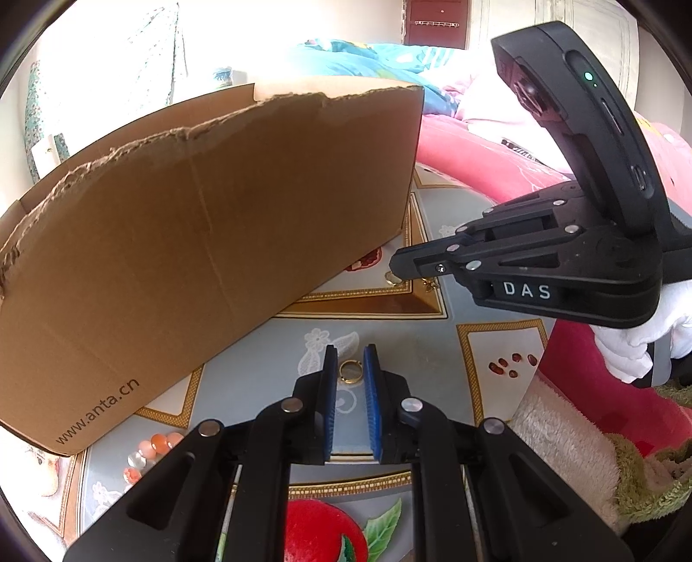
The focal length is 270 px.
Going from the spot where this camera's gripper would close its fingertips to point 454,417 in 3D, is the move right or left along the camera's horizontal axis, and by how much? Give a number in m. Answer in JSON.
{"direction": "right", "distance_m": 0.053}

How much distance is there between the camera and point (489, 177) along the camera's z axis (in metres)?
0.266

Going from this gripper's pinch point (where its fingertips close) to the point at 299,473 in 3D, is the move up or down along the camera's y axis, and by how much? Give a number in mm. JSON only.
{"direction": "down", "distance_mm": 44}

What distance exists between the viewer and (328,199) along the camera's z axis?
0.125m

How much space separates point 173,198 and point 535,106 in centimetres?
56.7

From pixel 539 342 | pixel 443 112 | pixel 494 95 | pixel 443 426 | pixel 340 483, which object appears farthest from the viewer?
pixel 443 112

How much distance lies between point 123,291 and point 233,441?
0.212 ft

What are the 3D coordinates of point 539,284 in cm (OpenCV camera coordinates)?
(7.3, -0.3, 8.1)

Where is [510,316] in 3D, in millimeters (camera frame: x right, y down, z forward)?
(109, 16, 152)

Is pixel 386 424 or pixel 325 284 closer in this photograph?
pixel 386 424

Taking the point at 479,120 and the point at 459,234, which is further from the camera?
the point at 479,120

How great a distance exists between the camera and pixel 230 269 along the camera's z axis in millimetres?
107

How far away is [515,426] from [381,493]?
84mm

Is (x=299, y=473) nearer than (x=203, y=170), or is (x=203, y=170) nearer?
(x=203, y=170)

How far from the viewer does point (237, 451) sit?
0.066m

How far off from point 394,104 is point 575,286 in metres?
0.121

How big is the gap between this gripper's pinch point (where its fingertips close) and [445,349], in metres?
0.056

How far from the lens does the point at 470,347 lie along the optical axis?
0.456ft

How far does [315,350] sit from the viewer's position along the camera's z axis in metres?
0.137

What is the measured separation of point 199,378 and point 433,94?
25.48 inches

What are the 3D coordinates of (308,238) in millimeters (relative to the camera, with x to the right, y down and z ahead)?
(-19, -27, 131)

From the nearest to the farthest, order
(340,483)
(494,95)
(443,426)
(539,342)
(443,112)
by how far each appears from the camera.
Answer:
(443,426) < (340,483) < (539,342) < (494,95) < (443,112)

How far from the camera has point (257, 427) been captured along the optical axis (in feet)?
0.222

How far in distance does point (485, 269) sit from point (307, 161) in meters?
0.091

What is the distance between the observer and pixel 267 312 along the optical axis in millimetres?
141

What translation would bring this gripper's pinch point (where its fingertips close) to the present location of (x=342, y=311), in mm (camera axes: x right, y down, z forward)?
(-2, -23, 24)

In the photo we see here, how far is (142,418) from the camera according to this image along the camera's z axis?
100mm
